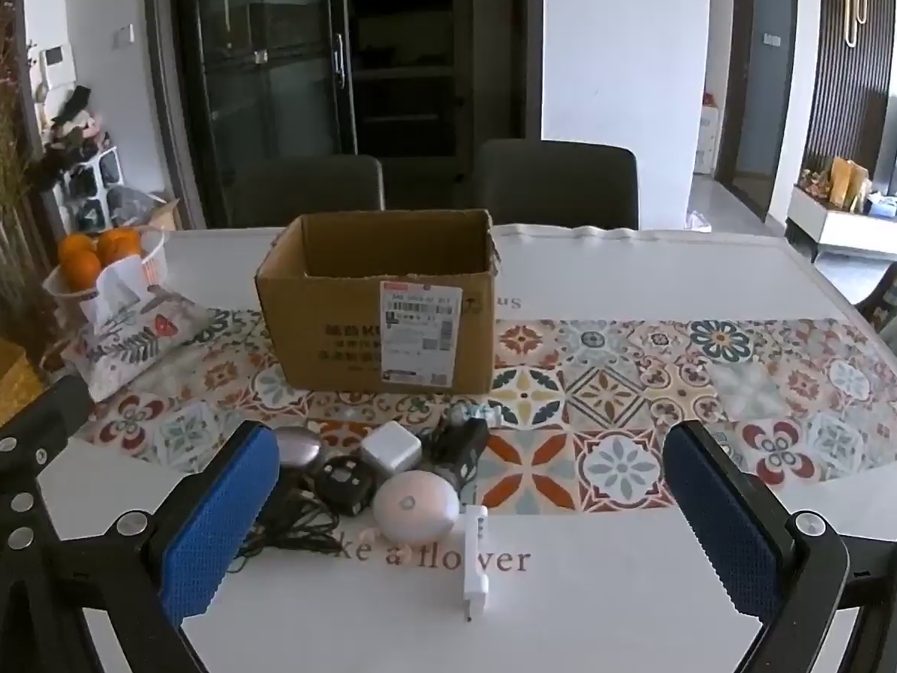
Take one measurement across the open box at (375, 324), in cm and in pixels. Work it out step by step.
True size ≈ 21.0 cm
Edges: (375, 212), (375, 391)
Apparent size = 391 - 212 = 179 px
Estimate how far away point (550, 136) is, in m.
1.596
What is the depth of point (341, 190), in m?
0.926
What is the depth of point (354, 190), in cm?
92.3
